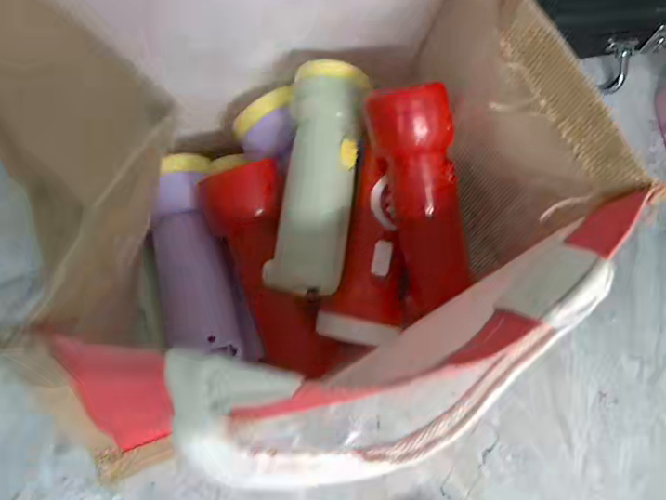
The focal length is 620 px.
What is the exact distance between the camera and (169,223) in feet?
1.28

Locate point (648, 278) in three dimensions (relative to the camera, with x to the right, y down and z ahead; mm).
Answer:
(267, 24, 487)

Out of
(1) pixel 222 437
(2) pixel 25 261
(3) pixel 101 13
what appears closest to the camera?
(1) pixel 222 437

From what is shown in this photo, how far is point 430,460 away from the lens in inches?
16.65

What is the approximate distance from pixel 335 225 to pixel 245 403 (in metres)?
0.16

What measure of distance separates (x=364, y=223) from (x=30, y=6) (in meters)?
0.18

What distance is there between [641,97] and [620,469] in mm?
323

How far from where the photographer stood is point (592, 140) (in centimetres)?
25.6

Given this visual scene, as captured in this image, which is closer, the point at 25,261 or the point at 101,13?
the point at 101,13

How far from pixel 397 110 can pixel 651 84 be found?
0.37 m

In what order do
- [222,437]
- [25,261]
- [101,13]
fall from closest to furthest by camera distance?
[222,437] → [101,13] → [25,261]

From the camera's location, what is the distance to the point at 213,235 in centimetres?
39.2

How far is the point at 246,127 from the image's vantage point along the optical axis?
15.56 inches

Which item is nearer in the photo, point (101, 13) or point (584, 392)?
point (101, 13)

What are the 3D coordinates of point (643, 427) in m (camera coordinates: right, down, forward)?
(0.238, 0.129, 0.447)

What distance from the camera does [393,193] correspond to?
0.35 metres

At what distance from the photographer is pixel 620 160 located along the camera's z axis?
24.7cm

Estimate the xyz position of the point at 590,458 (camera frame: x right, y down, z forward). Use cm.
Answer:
(18.8, 14.4, 43.5)

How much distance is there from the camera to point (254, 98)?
0.40 meters

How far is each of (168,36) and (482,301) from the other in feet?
0.63

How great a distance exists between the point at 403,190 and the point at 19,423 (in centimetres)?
24.6

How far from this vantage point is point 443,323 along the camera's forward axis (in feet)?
0.83
